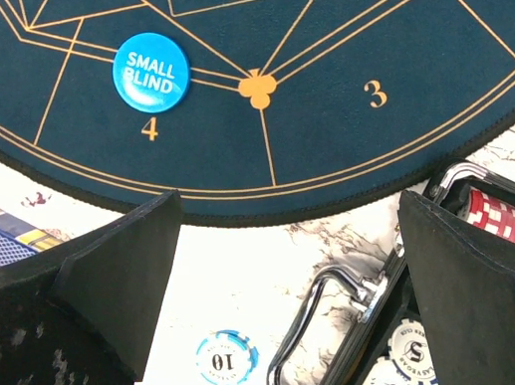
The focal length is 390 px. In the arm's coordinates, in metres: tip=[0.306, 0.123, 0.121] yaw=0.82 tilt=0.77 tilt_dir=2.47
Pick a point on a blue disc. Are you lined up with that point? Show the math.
Blue disc: pixel (151, 67)
Where the gripper would land, going straight down: (309, 163)
Gap right in the image ≈ -0.098 m
Gap up in the image ≈ 0.063 m
Image right, in the arm's axes = (cos(yaw), sin(yaw)) = (cos(0.82), sin(0.82)) = (0.682, 0.731)
Image up, in the arm's axes = (-sin(yaw), cos(yaw)) = (-0.731, 0.682)
Move = gap right · image right + gap up · image up = -0.098 · (0.682, 0.731) + 0.063 · (-0.731, 0.682) = (-0.113, -0.029) m
Target = tip + move = (0.306, 0.123) + (-0.113, -0.029) = (0.193, 0.094) m
Length of the move = √((-0.113)² + (-0.029)²) = 0.117 m
Lined up (within 0.02 m)? 0.117 ≥ 0.02, so no
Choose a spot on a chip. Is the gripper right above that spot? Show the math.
Chip: pixel (483, 211)
Where the gripper would land, going straight down: (309, 163)
Gap right in the image ≈ 0.096 m
Gap up in the image ≈ -0.021 m
Image right, in the arm's axes = (cos(yaw), sin(yaw)) = (cos(0.82), sin(0.82)) = (0.682, 0.731)
Image up, in the arm's axes = (-sin(yaw), cos(yaw)) = (-0.731, 0.682)
Move = gap right · image right + gap up · image up = 0.096 · (0.682, 0.731) + (-0.021) · (-0.731, 0.682) = (0.081, 0.056) m
Target = tip + move = (0.306, 0.123) + (0.081, 0.056) = (0.387, 0.179) m
Length of the move = √(0.081² + 0.056²) = 0.098 m
Lined up (within 0.02 m)? 0.098 ≥ 0.02, so no
